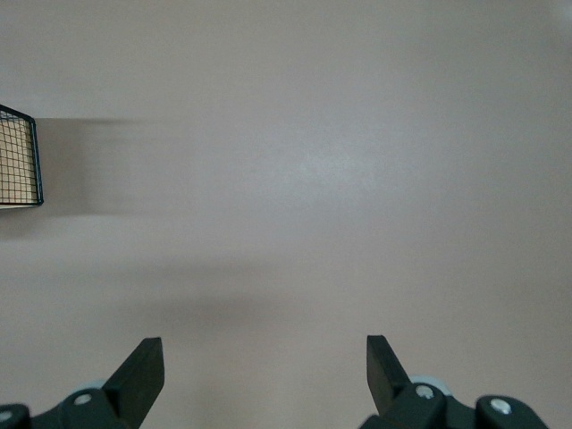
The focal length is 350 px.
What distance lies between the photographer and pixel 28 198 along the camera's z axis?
59.7cm

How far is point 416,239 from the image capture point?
650 mm

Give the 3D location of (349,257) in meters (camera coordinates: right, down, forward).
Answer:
(0.115, 0.078, 0.645)

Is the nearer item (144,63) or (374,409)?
(144,63)

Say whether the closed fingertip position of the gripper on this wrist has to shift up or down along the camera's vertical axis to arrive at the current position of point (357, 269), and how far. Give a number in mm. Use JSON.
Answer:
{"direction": "down", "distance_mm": 40}

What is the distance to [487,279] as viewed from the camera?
65.8 cm

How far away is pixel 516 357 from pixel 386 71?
1.977 ft

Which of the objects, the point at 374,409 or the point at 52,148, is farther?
the point at 374,409

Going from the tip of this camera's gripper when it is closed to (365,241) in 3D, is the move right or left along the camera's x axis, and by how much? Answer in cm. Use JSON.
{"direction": "right", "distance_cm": 15.6}

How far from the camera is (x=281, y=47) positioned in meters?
0.63

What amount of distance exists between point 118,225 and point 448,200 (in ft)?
2.01

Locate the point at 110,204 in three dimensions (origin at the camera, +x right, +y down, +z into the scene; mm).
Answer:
(-322, -21, 623)

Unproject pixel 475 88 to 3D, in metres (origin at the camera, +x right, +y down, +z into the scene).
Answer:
(0.351, -0.239, 0.645)

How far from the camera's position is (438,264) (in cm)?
65.3

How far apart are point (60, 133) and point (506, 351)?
3.049 feet

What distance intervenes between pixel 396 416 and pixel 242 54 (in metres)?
0.65

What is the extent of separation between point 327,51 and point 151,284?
0.54 m

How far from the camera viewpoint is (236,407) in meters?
0.65

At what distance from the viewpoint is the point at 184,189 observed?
0.63 metres

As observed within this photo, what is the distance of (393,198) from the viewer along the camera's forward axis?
0.65m

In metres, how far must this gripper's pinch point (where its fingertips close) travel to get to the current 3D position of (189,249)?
0.50

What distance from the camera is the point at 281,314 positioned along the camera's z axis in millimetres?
643

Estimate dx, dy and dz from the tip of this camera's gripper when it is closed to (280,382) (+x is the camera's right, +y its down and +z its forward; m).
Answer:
(-0.004, 0.254, 0.484)

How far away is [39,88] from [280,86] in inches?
16.90
